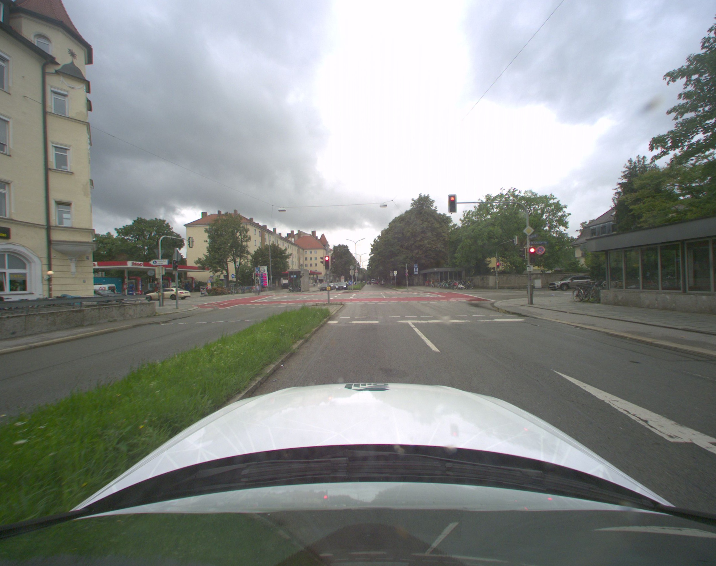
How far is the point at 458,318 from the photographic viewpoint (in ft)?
33.9

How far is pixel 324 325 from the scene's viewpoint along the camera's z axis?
29.4 ft

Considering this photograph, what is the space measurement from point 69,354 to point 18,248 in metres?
15.1

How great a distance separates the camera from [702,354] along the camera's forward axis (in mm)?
5140

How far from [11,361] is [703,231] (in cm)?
1887

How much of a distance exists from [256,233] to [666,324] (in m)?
73.5

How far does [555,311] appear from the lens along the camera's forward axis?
11.2 m

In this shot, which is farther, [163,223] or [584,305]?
[163,223]

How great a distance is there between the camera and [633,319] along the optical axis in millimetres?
8409

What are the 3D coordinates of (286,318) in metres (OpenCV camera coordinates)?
(-2.16, 1.03, 7.58)

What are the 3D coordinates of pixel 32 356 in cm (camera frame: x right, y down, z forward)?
(-811, 182, 658)

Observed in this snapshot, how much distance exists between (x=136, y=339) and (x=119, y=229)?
76628 millimetres

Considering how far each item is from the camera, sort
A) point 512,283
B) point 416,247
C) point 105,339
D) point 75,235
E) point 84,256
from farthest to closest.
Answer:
point 416,247
point 512,283
point 84,256
point 75,235
point 105,339

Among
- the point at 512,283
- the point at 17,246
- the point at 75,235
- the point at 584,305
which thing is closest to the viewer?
the point at 584,305

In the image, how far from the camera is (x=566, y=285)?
27.9 m

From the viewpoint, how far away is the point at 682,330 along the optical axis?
6.82m

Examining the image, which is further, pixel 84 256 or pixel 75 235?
pixel 84 256

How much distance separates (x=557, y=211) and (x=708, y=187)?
2512 centimetres

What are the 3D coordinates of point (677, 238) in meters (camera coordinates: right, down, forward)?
(10.41, -1.39, 8.88)

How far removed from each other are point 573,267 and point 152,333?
42667 mm

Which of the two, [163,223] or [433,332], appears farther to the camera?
[163,223]

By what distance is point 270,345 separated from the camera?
4.97 m

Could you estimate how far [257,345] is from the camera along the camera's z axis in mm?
4981
